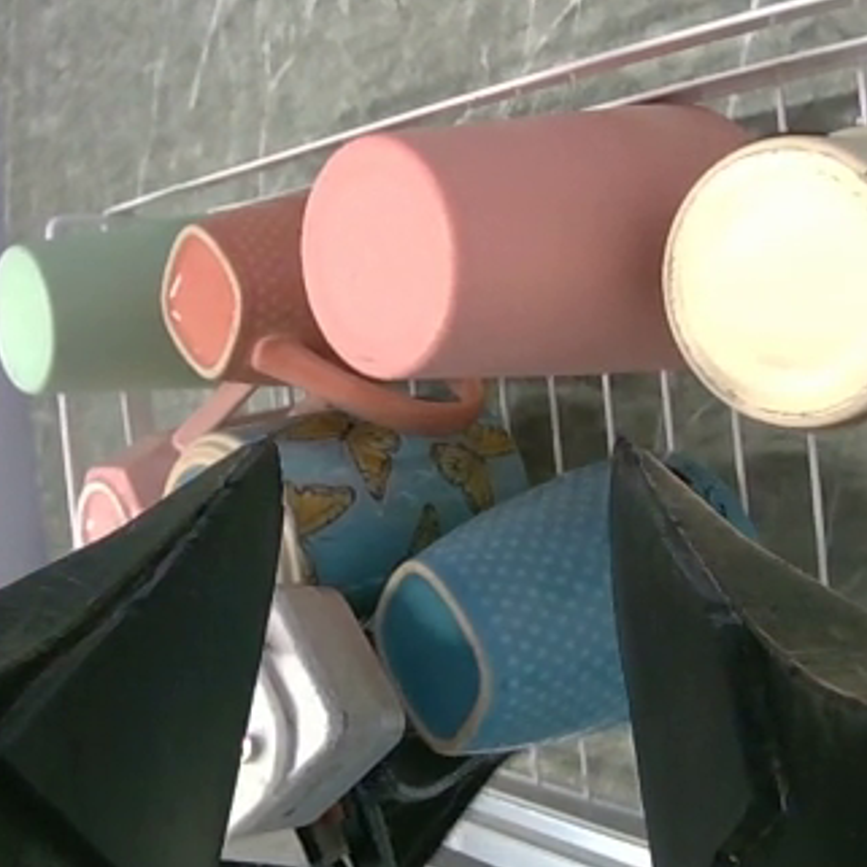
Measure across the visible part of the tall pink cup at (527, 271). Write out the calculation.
Real span ≈ 6.6 cm
Edge pixels: (522, 119), (531, 372)
Span in pixels = √((531 − 522)² + (372 − 119)²) = 253 px
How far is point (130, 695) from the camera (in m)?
0.088
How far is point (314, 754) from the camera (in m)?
0.223
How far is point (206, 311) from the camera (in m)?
0.371
